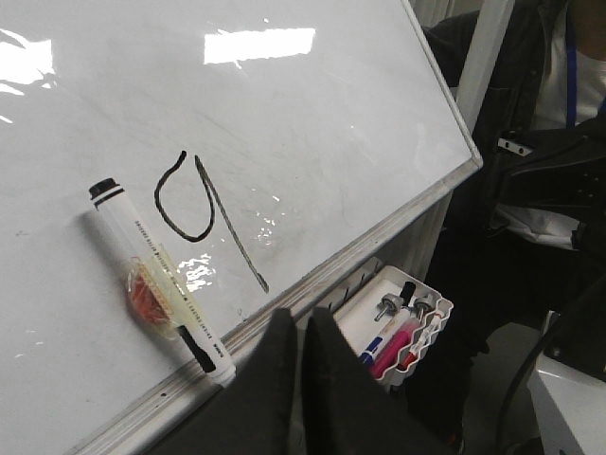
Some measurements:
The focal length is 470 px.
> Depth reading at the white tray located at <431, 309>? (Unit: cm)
60.6 centimeters
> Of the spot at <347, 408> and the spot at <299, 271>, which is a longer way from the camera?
the spot at <299, 271>
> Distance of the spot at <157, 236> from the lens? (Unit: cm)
26.8 centimeters
